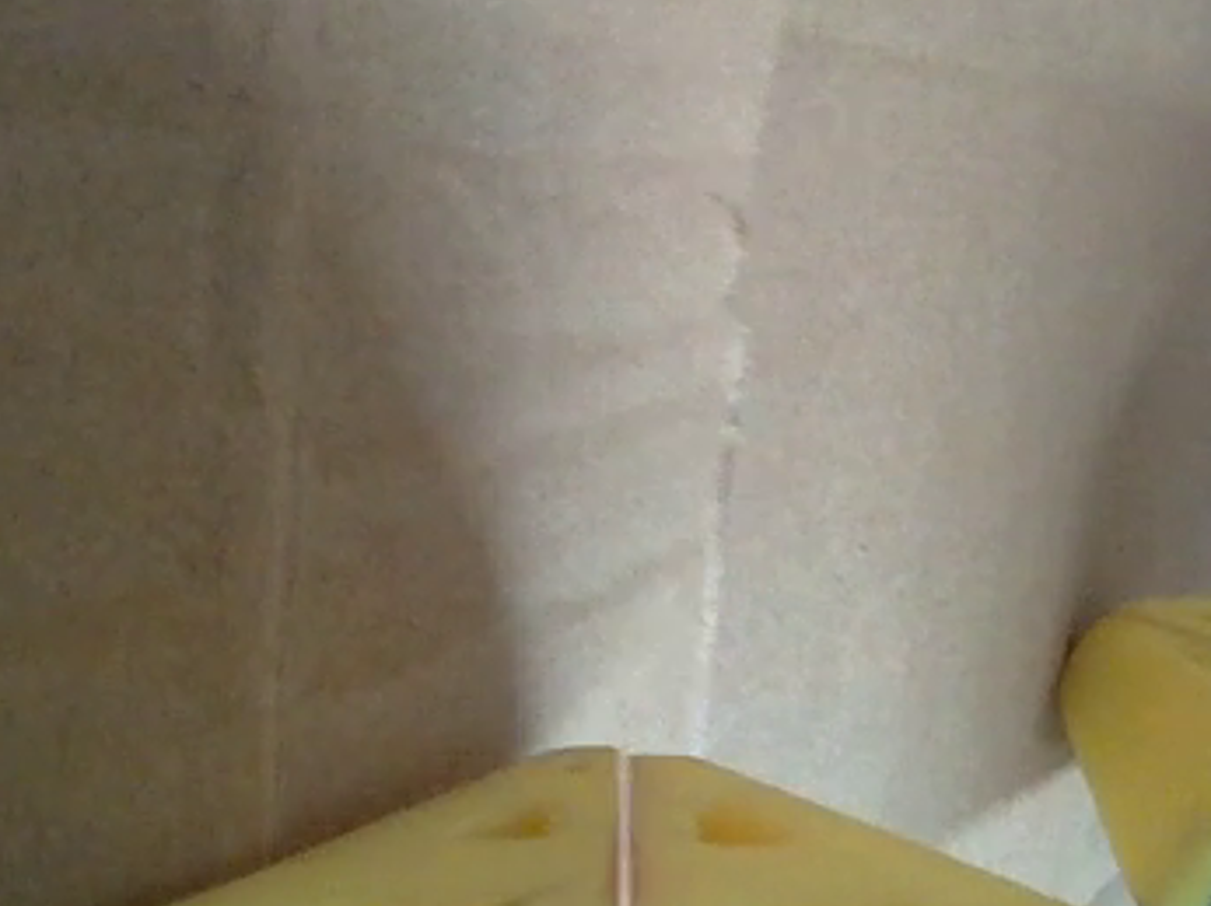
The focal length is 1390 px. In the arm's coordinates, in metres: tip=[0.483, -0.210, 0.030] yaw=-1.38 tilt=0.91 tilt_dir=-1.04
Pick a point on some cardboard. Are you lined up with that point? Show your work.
Cardboard: pixel (376, 134)
Where the gripper would land if lowered straight down: (452, 743)
Gap right in the picture: about -0.006 m
Gap up in the picture: about 0.046 m
Picture right, in the arm's axes = (cos(yaw), sin(yaw)) = (cos(-1.38), sin(-1.38)) = (0.190, -0.982)
Picture up, in the arm's axes = (-sin(yaw), cos(yaw)) = (0.982, 0.190)
Move = gap right * picture right + gap up * picture up = -0.006 * (0.190, -0.982) + 0.046 * (0.982, 0.190) = (0.044, 0.015) m
New position = tip + move = (0.483, -0.210) + (0.044, 0.015) = (0.527, -0.195) m
Length of the move = sqrt(0.044^2 + 0.015^2) = 0.046 m
Lined up (within 0.02 m)? 0.046 >= 0.02, so no
